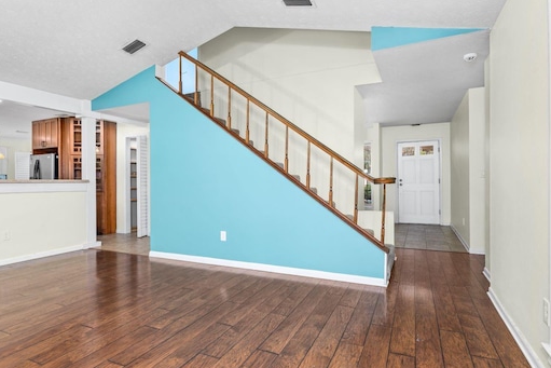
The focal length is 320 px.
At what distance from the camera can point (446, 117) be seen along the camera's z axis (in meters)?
6.15

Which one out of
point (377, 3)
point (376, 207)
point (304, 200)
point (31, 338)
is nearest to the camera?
point (31, 338)

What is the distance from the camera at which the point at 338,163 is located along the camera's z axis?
166 inches

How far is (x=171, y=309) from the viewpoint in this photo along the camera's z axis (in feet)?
8.40

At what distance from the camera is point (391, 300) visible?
2733mm

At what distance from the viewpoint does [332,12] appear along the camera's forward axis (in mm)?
2770

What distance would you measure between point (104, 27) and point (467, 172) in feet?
16.0

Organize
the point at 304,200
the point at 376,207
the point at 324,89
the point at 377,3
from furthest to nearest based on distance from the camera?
the point at 376,207
the point at 324,89
the point at 304,200
the point at 377,3

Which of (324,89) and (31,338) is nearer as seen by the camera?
(31,338)

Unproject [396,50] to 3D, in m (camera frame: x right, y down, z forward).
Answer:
(1.14, -1.27, 3.01)

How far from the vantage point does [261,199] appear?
3.63 meters

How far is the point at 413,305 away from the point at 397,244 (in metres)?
2.54

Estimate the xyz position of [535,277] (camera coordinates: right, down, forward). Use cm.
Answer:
(139, 50, 176)

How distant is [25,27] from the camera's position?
3019 mm

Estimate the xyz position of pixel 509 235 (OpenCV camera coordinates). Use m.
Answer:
(1.56, 0.34, 2.18)

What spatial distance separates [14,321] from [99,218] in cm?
390

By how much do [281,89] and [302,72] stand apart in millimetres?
359

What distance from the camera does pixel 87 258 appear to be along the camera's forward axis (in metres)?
4.23

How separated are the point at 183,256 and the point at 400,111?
430cm

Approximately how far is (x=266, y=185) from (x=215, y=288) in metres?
1.21

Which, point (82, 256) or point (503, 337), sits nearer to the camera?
point (503, 337)

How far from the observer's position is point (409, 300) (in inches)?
108

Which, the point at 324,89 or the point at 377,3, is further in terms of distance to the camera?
the point at 324,89
